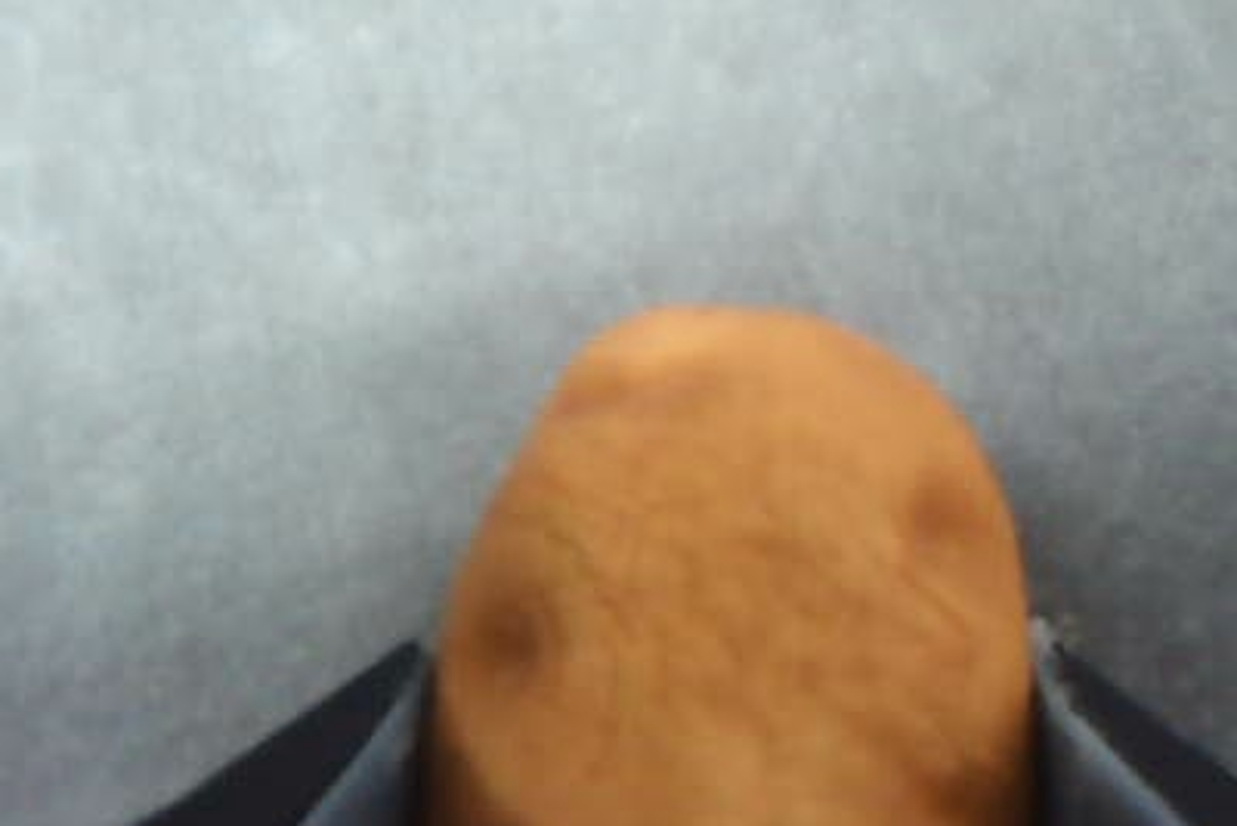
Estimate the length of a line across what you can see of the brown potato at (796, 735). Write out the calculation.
Physical size ≈ 4.9 cm
Edges: (431, 728), (1030, 741)
Apparent size = √((1030 - 431)² + (741 - 728)²) = 599 px
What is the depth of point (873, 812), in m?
0.097
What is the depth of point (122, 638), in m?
0.179
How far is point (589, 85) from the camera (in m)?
0.209
